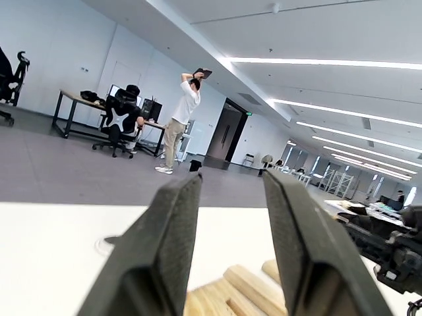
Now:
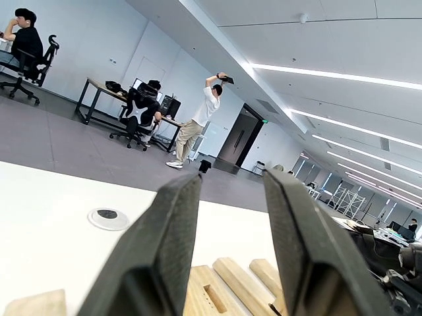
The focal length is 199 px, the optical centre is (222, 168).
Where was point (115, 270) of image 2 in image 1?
on the gripper
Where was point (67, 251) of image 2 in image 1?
[79, 288]
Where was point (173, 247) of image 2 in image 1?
on the gripper
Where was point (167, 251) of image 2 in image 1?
on the gripper
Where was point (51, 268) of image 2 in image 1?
[67, 310]
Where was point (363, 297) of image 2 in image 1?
on the gripper
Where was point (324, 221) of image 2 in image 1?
on the gripper
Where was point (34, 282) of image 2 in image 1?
out of view
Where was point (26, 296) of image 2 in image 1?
out of view
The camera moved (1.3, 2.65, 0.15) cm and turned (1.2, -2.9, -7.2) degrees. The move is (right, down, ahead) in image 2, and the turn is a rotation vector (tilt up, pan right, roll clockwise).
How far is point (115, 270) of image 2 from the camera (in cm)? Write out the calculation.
In image 1: it moves with the camera, so can't triangulate
Depth by eye: about 5.2 cm
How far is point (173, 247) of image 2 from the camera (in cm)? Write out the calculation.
In image 1: it moves with the camera, so can't triangulate
Depth by eye: about 6.2 cm
